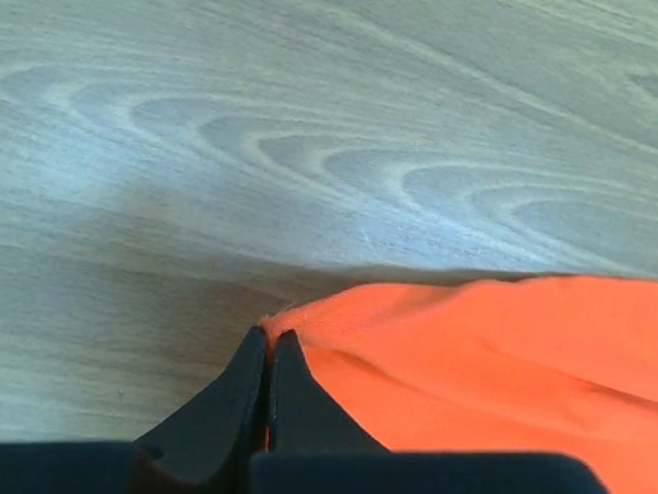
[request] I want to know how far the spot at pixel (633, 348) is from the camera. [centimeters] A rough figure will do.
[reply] The spot at pixel (633, 348) sits about 29 cm away.
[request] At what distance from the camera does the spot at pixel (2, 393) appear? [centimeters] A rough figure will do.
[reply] It's about 21 cm away.
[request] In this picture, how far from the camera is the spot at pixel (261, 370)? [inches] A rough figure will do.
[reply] It's about 4 in away.
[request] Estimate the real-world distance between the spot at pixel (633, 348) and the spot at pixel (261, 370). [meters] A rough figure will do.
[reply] They're about 0.24 m apart.
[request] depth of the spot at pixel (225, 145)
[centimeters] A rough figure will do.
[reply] Its depth is about 23 cm.
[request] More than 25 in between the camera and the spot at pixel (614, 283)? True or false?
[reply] false
